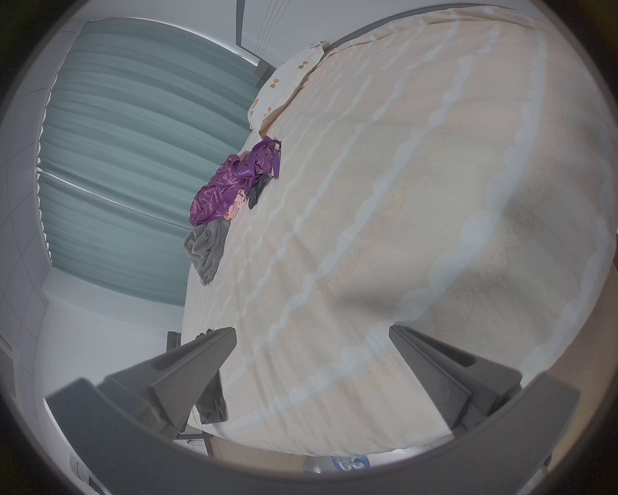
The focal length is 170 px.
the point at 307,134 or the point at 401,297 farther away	The point at 307,134
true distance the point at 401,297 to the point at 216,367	112 mm
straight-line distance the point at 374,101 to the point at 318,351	283 mm
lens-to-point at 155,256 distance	1595 mm
